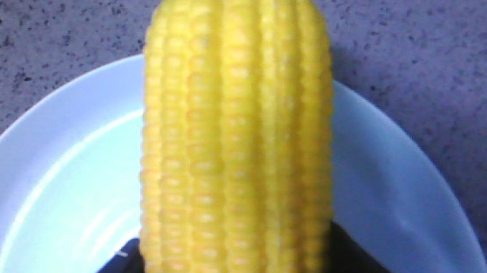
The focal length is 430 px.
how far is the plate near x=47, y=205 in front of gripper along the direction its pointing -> 1.9 inches.
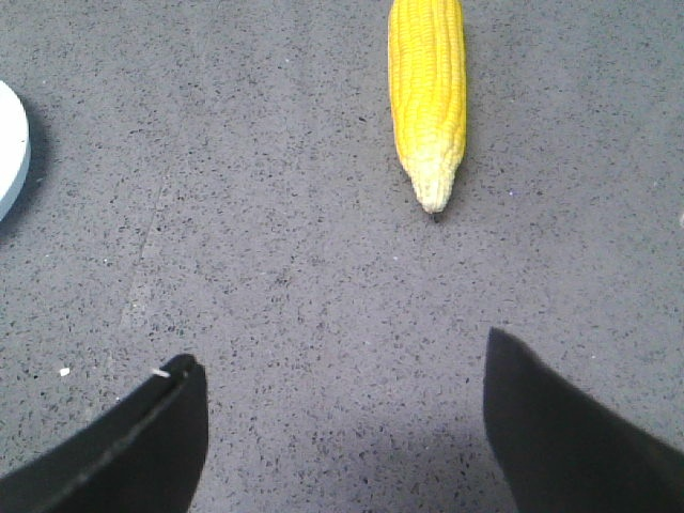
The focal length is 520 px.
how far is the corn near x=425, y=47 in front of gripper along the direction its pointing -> 10.2 inches.
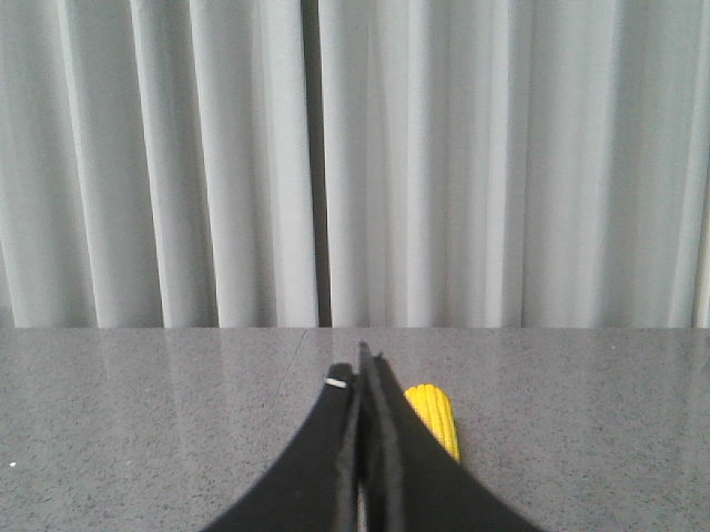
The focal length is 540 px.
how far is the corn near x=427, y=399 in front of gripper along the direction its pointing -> 13.0 inches.
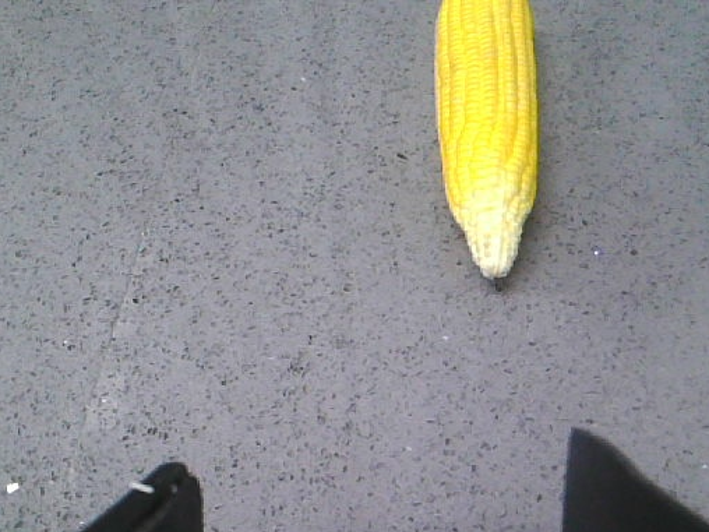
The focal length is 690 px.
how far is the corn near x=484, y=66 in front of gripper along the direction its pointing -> 10.1 inches.
